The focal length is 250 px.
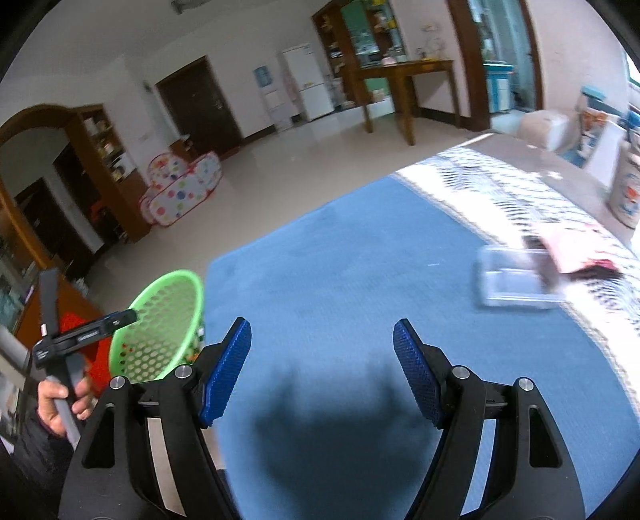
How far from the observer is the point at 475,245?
228 mm

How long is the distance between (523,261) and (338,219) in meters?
0.24

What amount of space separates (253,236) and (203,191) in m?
1.39

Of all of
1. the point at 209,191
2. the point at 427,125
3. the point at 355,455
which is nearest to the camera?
the point at 355,455

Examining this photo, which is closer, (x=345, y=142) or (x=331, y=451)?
(x=331, y=451)

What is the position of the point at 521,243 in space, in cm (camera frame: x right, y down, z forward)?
(21.8, -1.6, 20.4)

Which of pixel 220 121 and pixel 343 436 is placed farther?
pixel 220 121

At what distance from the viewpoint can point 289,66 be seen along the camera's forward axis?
10.339ft

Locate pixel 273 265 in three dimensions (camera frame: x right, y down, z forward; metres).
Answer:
(-0.062, 0.009, 0.311)

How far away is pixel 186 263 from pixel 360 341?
192.1 cm

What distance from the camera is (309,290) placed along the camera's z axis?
0.862 ft

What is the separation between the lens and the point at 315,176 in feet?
6.84

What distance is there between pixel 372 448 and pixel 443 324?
116 mm

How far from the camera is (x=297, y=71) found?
3.24 metres

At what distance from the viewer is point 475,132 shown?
1911 millimetres

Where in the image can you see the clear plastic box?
(516,282)

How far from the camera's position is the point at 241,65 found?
126.44 inches

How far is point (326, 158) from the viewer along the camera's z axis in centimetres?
231.3
